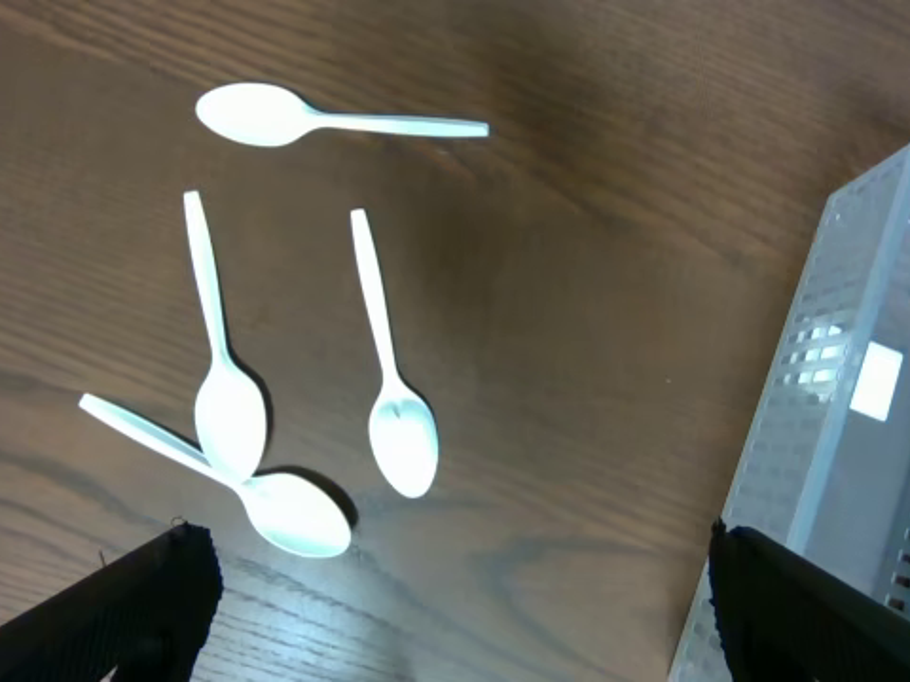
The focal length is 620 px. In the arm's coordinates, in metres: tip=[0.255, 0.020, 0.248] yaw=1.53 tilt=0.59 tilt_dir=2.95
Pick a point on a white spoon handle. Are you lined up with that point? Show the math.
White spoon handle: at (194, 211)
Where the gripper would land: (411, 458)
Error right in the image ~ -0.129 m
Error up in the image ~ 0.140 m
Image right, in the arm's axes = (cos(yaw), sin(yaw)) = (cos(1.53), sin(1.53)) = (0.041, 0.999)
Image up, in the arm's axes = (-sin(yaw), cos(yaw)) = (-0.999, 0.041)
Move = error right * image right + error up * image up = -0.129 * (0.041, 0.999) + 0.140 * (-0.999, 0.041) = (-0.145, -0.123) m
New position = tip + move = (0.255, 0.020) + (-0.145, -0.123) = (0.110, -0.103) m
Distance to move = sqrt((-0.145)**2 + (-0.123)**2) = 0.190 m
Lined up (within 0.02 m)? 0.190 >= 0.02, so no
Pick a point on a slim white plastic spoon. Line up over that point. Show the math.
Slim white plastic spoon: at (404, 442)
Where the gripper would land: (411, 458)
Error right in the image ~ -0.004 m
Error up in the image ~ 0.009 m
Image right, in the arm's axes = (cos(yaw), sin(yaw)) = (cos(1.53), sin(1.53)) = (0.041, 0.999)
Image up, in the arm's axes = (-sin(yaw), cos(yaw)) = (-0.999, 0.041)
Move = error right * image right + error up * image up = -0.004 * (0.041, 0.999) + 0.009 * (-0.999, 0.041) = (-0.009, -0.004) m
New position = tip + move = (0.255, 0.020) + (-0.009, -0.004) = (0.246, 0.016) m
Distance to move = sqrt((-0.009)**2 + (-0.004)**2) = 0.010 m
Already lined up (within 0.02 m)? 0.010 < 0.02, so yes
